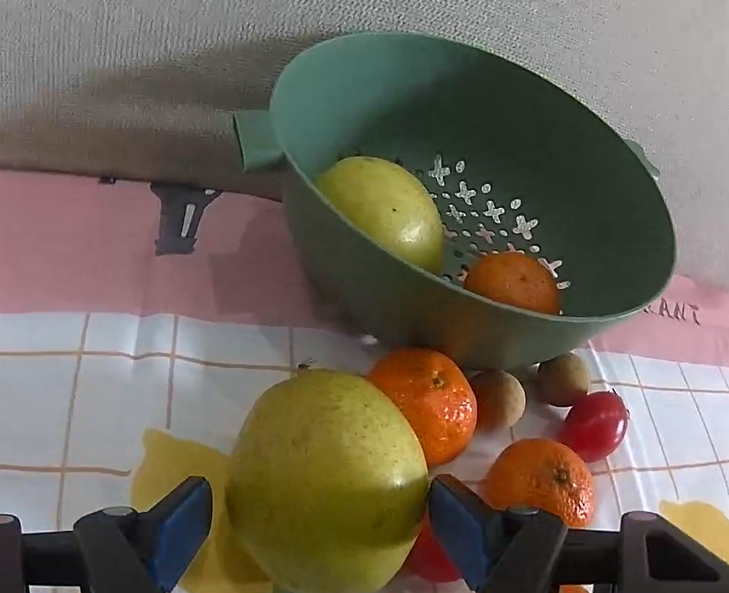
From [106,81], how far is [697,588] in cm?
32.9

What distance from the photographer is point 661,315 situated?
0.34m

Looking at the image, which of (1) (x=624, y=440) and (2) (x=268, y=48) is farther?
(2) (x=268, y=48)

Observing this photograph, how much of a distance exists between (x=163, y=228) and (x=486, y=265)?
158 millimetres

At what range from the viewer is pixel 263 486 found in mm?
126

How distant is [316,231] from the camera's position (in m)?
0.19

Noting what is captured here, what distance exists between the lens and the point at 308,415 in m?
0.13

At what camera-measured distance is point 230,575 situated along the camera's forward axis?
0.16m

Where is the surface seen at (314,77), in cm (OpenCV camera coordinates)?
(-2.3, -10.8, 25.1)

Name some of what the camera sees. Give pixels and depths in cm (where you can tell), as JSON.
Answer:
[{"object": "big yellow-green pear", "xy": [328, 483], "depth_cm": 12.3}, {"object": "mandarin", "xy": [514, 281], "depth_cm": 24.1}, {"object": "green colander", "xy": [571, 307]}, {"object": "backrest", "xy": [170, 16], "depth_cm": 25.6}]

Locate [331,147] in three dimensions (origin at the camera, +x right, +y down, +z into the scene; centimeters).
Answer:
(-1.7, -8.2, 29.0)

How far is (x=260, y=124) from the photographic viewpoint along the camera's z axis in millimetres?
196

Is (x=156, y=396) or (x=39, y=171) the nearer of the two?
(x=156, y=396)

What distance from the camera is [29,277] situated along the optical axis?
0.21m

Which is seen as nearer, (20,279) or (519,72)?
(20,279)

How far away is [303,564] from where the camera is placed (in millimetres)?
125

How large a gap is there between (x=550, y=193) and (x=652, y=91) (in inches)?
5.23

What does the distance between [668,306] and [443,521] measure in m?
0.31
